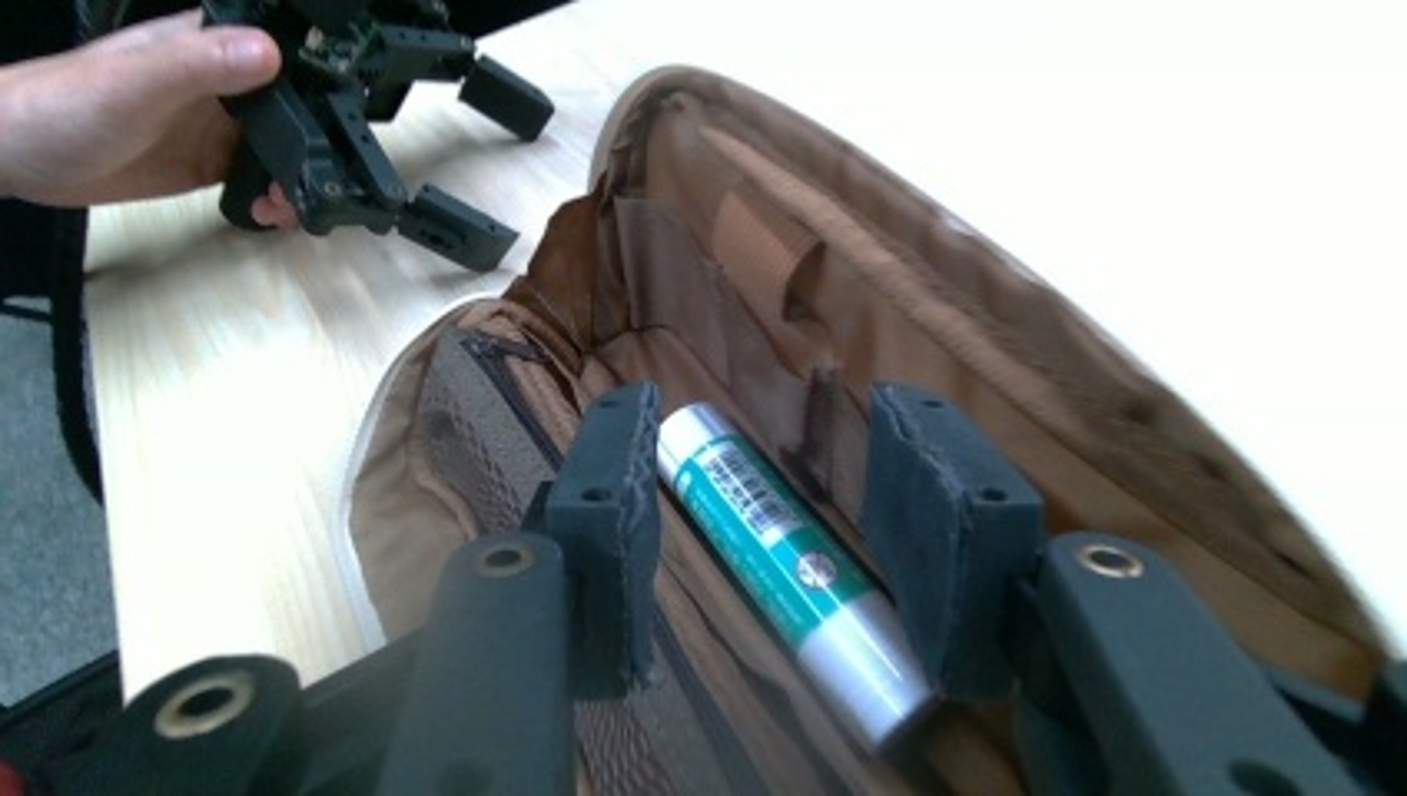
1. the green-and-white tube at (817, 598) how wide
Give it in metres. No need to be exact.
Around 0.02 m across.
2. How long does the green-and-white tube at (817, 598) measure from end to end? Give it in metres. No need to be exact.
It's 0.09 m long.
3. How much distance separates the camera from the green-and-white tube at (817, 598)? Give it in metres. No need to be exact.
0.16 m or so.
